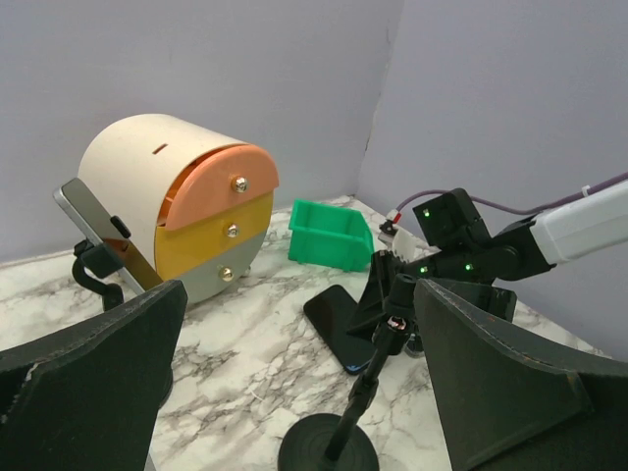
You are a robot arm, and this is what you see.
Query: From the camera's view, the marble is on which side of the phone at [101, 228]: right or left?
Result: Right
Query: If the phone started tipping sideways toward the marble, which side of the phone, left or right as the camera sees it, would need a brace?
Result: Right
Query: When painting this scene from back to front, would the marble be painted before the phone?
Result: Yes
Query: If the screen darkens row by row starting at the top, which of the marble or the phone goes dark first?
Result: The phone
